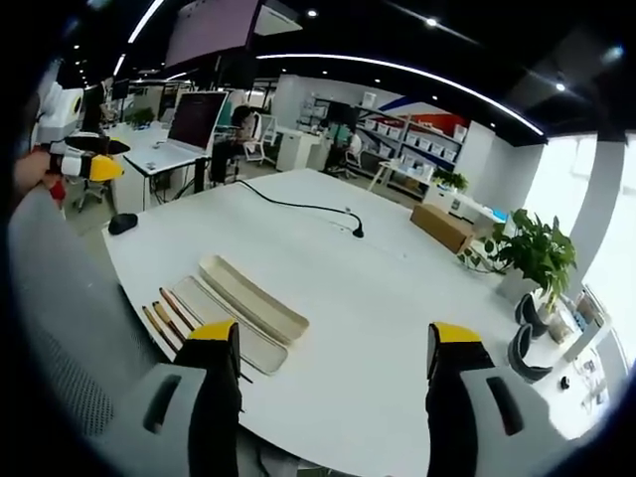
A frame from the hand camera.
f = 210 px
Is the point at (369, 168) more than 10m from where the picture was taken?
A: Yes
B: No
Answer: B
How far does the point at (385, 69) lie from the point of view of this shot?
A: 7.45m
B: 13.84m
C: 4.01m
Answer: C
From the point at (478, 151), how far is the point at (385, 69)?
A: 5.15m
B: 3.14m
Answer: B
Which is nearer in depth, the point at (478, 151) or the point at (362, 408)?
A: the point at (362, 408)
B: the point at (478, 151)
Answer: A
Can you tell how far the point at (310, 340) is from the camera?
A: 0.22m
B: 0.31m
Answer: B
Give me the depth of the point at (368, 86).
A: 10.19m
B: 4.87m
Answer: B
